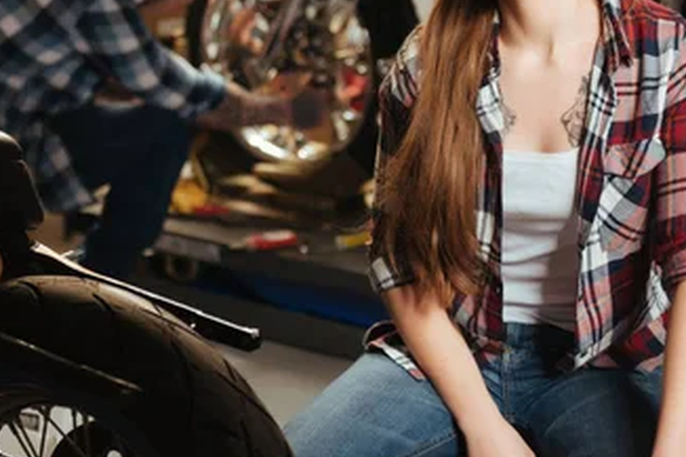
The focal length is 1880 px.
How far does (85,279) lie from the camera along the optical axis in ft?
6.83

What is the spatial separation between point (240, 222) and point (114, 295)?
2361mm

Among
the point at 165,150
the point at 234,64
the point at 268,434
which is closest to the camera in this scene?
the point at 268,434

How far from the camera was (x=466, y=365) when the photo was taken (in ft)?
7.24

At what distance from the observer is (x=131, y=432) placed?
6.32 feet

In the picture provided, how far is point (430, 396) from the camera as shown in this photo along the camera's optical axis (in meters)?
2.22

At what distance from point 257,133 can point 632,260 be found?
264 centimetres

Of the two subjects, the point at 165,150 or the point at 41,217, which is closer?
the point at 41,217

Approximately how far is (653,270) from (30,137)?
190 cm

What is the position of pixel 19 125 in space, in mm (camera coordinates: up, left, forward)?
(207, 650, 3758)

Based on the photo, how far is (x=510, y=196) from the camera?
2.22 metres

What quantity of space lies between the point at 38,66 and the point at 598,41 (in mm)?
1720

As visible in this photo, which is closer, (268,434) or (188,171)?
(268,434)

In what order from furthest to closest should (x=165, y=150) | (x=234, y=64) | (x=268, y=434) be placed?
(x=234, y=64) → (x=165, y=150) → (x=268, y=434)

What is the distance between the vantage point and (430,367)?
2212 mm

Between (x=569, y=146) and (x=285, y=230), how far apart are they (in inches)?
83.8

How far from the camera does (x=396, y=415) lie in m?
2.20

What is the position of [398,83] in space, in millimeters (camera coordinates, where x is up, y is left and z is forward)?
(177, -68, 2286)

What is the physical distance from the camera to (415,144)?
222 centimetres

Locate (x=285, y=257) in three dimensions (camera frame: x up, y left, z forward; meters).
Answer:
(-0.06, 0.13, 4.07)

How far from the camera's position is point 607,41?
2212 mm

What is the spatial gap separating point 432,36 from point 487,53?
7 centimetres
